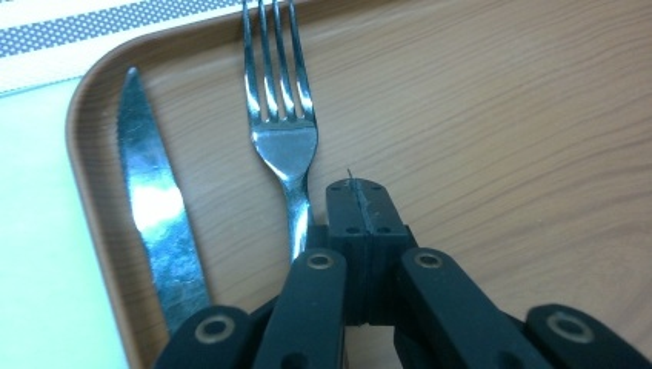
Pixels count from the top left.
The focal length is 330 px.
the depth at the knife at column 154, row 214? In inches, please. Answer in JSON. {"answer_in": 4.1}
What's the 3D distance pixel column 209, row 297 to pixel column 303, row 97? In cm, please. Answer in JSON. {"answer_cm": 7.8}
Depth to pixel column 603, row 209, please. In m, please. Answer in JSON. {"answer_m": 0.139}
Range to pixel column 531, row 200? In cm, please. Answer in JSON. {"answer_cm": 13.4}
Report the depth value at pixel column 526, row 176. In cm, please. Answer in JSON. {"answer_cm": 13.7}
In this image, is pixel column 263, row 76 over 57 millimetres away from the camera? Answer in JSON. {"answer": true}
